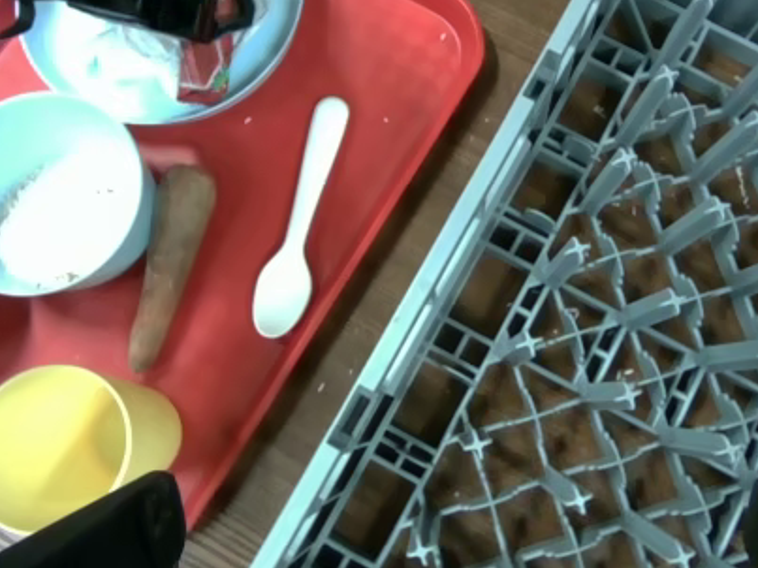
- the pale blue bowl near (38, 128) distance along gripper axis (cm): 29.3
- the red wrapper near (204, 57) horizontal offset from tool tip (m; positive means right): -0.156
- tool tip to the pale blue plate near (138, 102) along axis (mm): 327
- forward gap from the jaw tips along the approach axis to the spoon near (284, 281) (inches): 10.4
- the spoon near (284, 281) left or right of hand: left
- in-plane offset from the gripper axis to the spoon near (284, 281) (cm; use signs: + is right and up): -11.0, -8.3
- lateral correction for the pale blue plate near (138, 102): left
